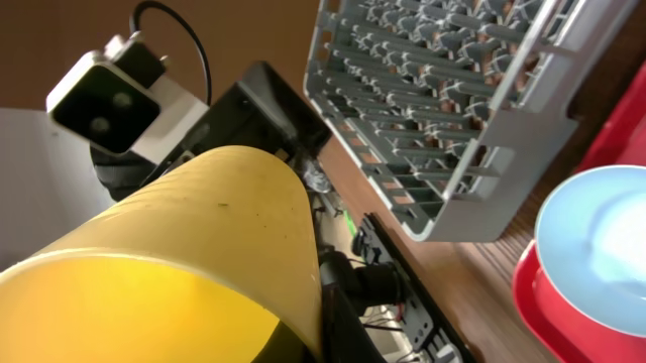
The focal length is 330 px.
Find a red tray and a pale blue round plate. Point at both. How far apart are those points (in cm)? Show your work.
Red tray: pixel (579, 341), depth: about 29.7 cm
Pale blue round plate: pixel (590, 222), depth: about 28.4 cm
Offset in the image plane: about 11.1 cm
Depth offset = 29.7 - 28.4 = 1.3 cm
Total distance = sqrt(offset in the image plane^2 + depth offset^2) = sqrt(11.1^2 + 1.3^2) = 11.2 cm
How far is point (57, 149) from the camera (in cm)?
202.5
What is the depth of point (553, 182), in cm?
32.2
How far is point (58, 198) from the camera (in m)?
2.101
